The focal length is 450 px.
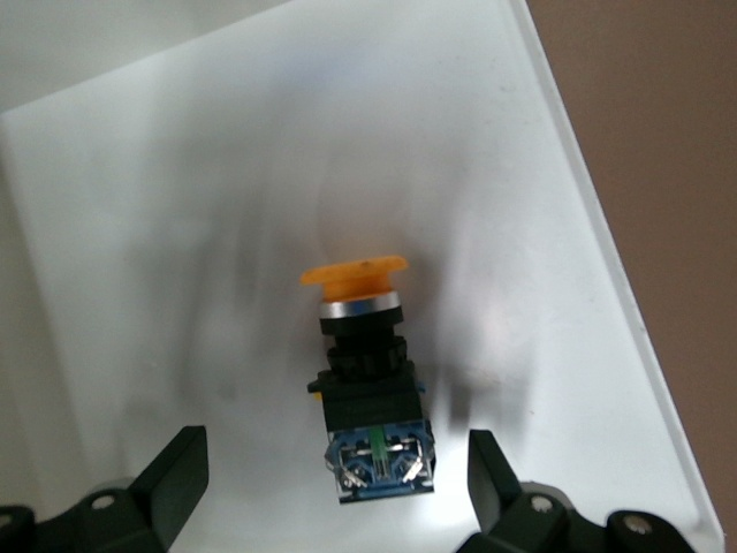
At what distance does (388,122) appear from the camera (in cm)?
17.9

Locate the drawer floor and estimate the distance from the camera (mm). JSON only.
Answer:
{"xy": [174, 230], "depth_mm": 186}

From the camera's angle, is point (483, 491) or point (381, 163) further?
point (381, 163)

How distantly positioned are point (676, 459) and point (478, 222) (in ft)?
0.38

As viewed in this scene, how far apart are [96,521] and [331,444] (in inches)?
2.73

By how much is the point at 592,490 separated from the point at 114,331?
0.20 m

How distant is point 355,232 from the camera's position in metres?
0.18

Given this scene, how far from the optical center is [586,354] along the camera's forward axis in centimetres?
16.9

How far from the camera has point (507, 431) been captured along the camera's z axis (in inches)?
6.76

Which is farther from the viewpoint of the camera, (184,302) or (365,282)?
(184,302)

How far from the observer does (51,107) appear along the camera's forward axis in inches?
7.56

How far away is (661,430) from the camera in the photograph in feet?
0.54

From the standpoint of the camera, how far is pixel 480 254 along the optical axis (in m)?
0.17

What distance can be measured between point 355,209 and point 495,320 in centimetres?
7.1

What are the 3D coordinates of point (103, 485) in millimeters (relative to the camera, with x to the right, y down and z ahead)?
(-110, 85, 181)

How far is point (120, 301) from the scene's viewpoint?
18.7cm

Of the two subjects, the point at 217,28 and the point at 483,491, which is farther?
the point at 217,28

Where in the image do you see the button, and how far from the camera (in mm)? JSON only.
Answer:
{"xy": [363, 358], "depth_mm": 147}

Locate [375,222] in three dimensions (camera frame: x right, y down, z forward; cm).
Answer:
(0.2, -2.2, 17.8)
